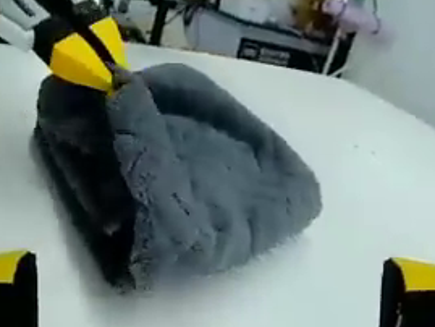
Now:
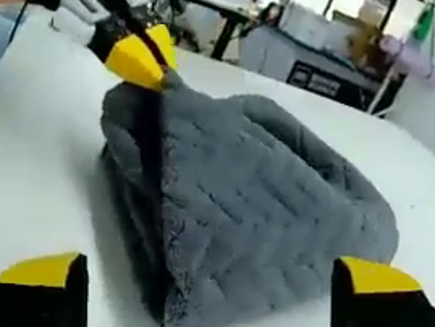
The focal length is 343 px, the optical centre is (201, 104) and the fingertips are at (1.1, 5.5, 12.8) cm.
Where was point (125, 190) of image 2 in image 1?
[76, 179]
